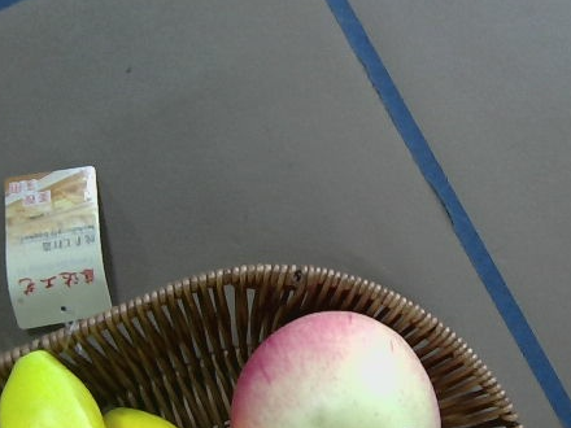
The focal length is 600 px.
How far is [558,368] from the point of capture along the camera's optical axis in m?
0.286

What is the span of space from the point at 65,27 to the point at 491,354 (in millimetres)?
263

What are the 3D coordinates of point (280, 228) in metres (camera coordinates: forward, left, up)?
(0.292, 0.002, -0.007)

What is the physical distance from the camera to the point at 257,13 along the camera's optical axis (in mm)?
307

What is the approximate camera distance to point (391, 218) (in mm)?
294

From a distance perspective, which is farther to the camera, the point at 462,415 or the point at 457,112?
the point at 457,112

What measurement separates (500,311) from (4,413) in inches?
8.62

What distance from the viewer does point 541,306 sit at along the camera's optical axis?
0.290m

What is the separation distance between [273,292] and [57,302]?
0.100 metres

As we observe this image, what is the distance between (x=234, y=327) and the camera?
26.9 cm

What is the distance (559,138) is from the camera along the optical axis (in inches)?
11.87

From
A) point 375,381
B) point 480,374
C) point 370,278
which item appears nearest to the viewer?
point 375,381

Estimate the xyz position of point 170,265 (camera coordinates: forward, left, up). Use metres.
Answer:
(0.288, 0.054, -0.024)

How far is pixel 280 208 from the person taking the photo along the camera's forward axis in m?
0.294

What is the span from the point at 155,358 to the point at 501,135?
20.0cm

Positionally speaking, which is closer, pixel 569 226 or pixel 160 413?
pixel 160 413

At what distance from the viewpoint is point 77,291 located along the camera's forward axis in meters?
0.275

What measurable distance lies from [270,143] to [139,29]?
0.281 ft

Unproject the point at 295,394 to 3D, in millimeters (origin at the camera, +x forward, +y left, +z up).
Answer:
(203, -3, -62)

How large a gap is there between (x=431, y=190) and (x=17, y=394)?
7.91 inches

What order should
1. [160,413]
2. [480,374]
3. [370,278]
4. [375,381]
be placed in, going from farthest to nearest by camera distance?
1. [370,278]
2. [160,413]
3. [480,374]
4. [375,381]

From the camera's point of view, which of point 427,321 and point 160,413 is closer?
point 427,321

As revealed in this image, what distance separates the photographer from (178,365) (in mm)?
268
